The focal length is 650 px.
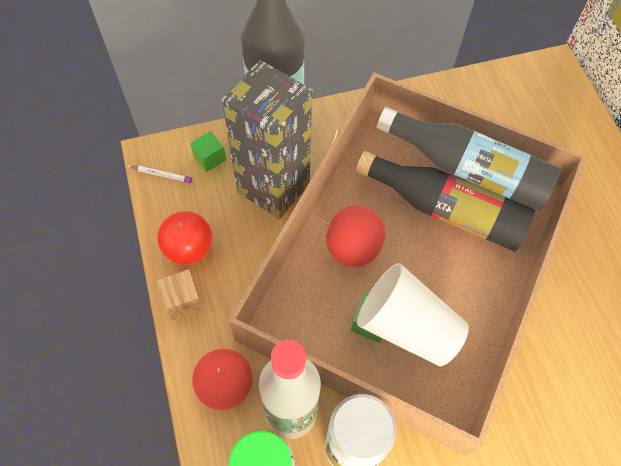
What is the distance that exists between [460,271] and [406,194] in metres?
0.121

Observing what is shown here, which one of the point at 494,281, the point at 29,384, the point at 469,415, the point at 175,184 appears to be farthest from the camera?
the point at 29,384

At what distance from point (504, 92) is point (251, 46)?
42.3 centimetres

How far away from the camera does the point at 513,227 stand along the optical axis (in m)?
0.803

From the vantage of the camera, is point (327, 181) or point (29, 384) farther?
point (29, 384)

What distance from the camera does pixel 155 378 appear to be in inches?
58.92

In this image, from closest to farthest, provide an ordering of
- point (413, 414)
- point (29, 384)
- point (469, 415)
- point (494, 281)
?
point (413, 414), point (469, 415), point (494, 281), point (29, 384)

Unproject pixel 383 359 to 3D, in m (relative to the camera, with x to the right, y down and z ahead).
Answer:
(0.088, 0.152, 0.781)

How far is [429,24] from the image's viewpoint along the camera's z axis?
4.375ft

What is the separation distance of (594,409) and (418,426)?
21.7 centimetres

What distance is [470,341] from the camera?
792mm

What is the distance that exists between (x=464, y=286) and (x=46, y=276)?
1.158 metres

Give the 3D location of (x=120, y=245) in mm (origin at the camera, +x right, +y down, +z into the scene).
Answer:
(-483, 33, 1648)

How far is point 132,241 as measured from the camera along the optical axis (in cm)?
165.4

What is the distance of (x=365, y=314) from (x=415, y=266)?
119 mm

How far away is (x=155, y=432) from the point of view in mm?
1442

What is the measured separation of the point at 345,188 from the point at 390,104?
14.1 centimetres

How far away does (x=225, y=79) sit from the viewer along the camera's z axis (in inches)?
51.49

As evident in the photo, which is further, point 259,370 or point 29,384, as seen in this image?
point 29,384

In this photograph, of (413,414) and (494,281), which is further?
(494,281)

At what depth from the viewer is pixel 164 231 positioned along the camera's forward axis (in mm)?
793

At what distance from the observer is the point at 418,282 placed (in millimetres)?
716

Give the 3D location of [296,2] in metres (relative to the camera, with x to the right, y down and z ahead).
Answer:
(-0.026, -0.420, 1.180)
